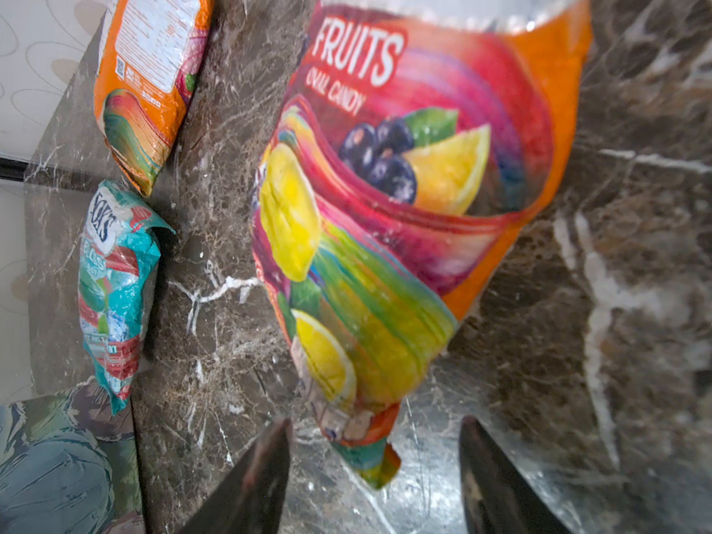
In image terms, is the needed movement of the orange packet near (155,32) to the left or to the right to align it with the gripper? right
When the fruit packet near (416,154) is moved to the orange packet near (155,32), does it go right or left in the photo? left
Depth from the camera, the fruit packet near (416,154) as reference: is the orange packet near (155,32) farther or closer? farther
